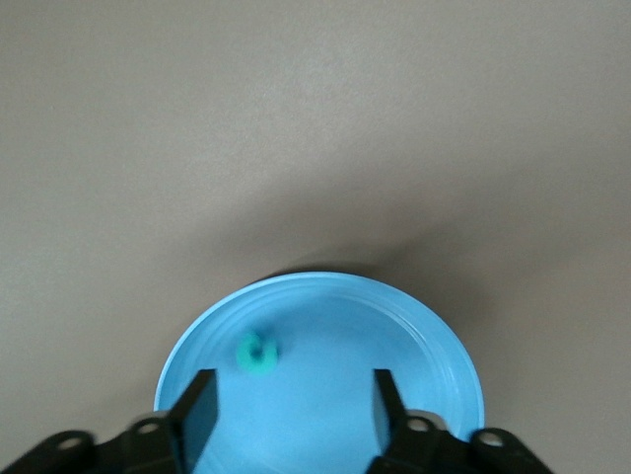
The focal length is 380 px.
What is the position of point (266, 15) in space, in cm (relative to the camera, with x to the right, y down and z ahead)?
(-2.8, -12.3, 20.7)

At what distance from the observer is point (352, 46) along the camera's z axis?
210 mm

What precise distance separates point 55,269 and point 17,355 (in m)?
0.07

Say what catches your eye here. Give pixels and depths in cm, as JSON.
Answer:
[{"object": "blue plate", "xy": [434, 346], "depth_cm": 22.8}]

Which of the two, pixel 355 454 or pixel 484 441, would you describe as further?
pixel 355 454

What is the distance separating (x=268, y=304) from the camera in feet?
0.75

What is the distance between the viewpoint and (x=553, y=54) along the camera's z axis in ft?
0.69

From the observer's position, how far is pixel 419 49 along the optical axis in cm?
21.1

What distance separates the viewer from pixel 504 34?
0.21 m

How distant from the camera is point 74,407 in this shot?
0.830 feet

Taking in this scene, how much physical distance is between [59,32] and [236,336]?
19.7 cm

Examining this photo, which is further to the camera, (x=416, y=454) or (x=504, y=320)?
(x=504, y=320)

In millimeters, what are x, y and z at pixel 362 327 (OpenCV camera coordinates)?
(27, 53, 234)

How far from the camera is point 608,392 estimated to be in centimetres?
25.1

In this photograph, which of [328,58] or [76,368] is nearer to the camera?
[328,58]

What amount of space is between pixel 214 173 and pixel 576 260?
22.6cm

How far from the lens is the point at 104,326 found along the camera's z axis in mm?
242

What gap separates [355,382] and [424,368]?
0.04 meters
